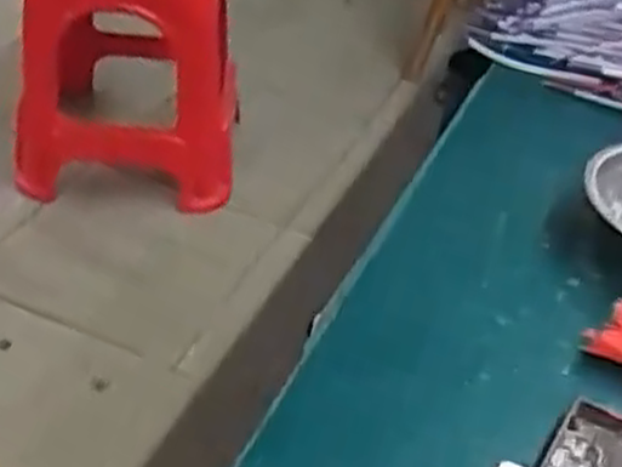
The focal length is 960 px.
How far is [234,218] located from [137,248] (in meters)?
0.176

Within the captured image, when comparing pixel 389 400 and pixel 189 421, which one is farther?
pixel 189 421

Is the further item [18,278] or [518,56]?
[18,278]

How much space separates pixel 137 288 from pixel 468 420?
1.213 m

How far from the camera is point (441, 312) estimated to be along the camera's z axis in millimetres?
562

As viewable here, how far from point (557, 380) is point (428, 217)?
0.142 m

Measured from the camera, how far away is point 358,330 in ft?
1.791

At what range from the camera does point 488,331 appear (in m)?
0.553

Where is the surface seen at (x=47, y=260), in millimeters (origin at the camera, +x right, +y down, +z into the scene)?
(-449, 46, 1651)

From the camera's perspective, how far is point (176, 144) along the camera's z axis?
5.398 ft

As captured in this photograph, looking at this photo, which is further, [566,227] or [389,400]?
[566,227]

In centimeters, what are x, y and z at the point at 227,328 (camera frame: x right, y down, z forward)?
(-14.0, 15.9, 161.8)

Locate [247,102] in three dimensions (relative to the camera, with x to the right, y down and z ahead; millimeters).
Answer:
(-161, -334, 2462)

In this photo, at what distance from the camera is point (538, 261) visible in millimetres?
600

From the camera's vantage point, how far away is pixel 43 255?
1.657 meters

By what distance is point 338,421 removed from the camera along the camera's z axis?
49.3 centimetres

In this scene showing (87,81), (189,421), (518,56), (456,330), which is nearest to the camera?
(456,330)

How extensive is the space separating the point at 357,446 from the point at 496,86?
40.8 centimetres

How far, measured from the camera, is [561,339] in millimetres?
556

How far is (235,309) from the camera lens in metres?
1.628

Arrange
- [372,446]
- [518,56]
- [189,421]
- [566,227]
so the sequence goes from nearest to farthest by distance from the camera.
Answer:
[372,446] → [566,227] → [518,56] → [189,421]

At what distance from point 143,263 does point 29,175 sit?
0.245 m

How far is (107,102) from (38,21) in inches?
21.66
